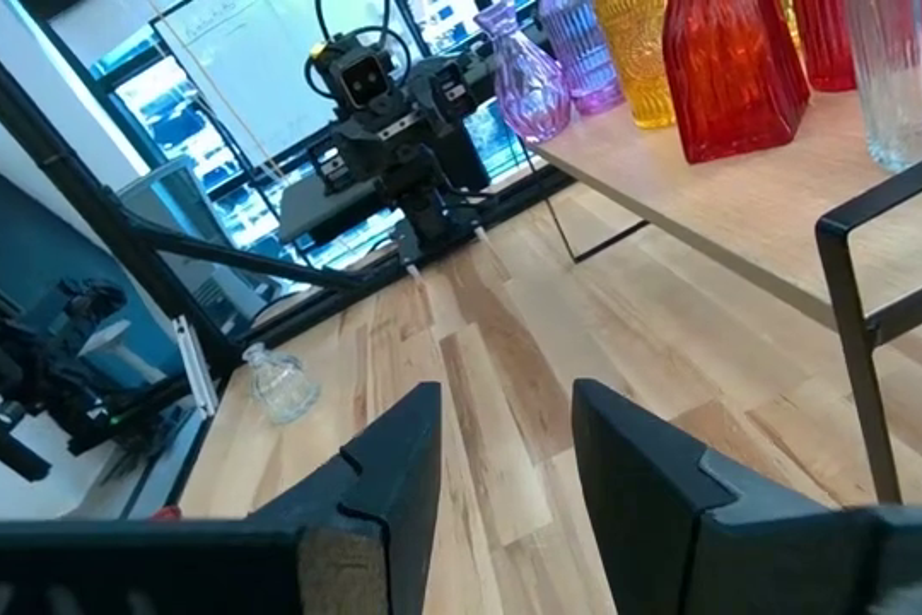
Query: Gripper tips nearest to the ribbed yellow bottle at 629,28 or the red vase at 740,87? Use a full sentence.
Result: Between the ribbed yellow bottle at 629,28 and the red vase at 740,87, the closer to the fingers is the red vase.
